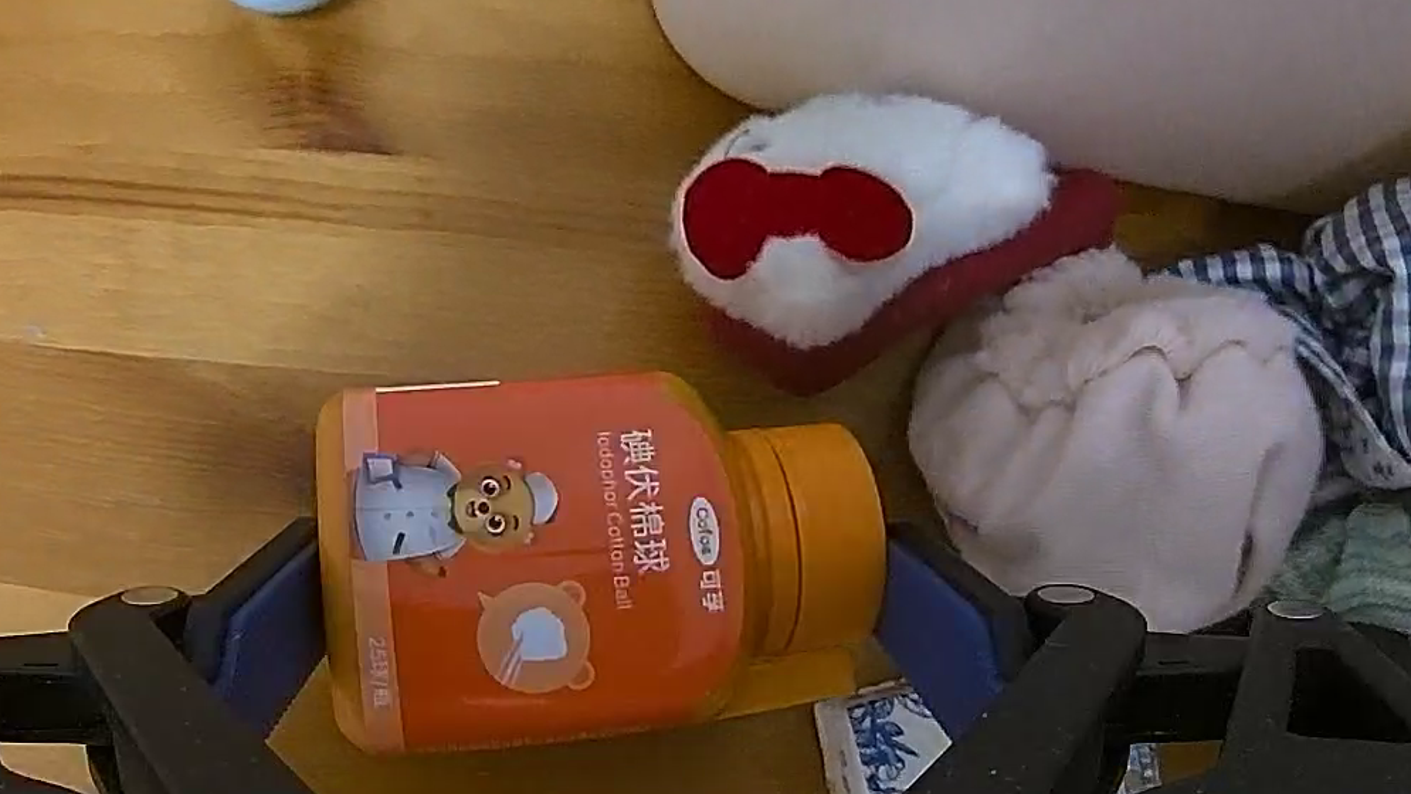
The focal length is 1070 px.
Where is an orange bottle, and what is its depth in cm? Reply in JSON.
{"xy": [556, 550], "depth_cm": 12.7}
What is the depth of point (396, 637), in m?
0.122
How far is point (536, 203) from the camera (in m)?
0.223
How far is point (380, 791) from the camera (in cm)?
16.8
